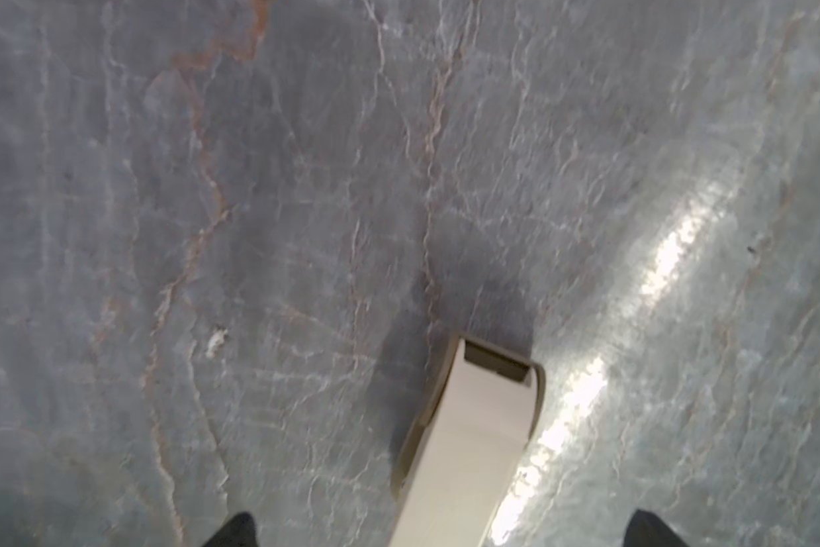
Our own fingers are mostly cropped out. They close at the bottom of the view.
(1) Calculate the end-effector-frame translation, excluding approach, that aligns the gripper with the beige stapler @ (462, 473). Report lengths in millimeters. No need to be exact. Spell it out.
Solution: right by five millimetres / up by four millimetres
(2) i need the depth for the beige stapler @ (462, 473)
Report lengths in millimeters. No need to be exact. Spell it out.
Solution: one hundred six millimetres
